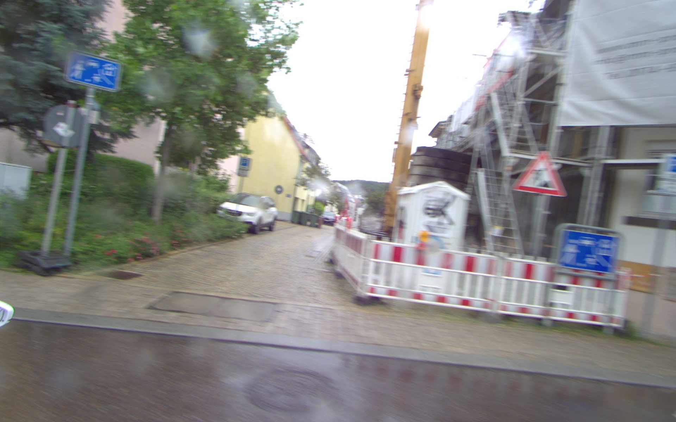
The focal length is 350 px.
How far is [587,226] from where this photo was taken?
7499mm

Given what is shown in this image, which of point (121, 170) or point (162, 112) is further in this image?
point (121, 170)

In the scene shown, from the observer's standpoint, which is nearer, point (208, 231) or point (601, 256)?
point (601, 256)

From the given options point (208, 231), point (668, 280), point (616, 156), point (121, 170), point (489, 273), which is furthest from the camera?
point (121, 170)

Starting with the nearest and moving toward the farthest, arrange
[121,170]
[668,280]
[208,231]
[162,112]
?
[668,280], [162,112], [208,231], [121,170]

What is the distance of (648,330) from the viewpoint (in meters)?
5.90

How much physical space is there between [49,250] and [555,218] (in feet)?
34.6

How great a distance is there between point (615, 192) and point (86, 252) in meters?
10.0

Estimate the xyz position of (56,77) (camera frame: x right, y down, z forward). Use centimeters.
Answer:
(-589, -285, 721)

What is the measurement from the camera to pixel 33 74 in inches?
276

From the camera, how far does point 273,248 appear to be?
11.4 m

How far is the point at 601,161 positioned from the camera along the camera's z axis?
637cm

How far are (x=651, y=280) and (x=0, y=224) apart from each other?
11139mm

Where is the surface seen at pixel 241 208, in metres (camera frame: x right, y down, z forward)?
(-3.97, -0.49, 14.04)

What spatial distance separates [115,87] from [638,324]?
32.9 feet

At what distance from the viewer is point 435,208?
660 centimetres

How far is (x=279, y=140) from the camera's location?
30.3 m

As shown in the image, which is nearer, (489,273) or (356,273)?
(489,273)

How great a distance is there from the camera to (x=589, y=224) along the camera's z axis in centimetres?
632

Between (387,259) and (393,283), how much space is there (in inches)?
76.2

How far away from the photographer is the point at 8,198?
5.73 meters

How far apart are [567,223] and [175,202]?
10881 millimetres

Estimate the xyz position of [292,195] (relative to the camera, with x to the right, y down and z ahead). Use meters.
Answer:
(-4.16, -2.09, 30.35)
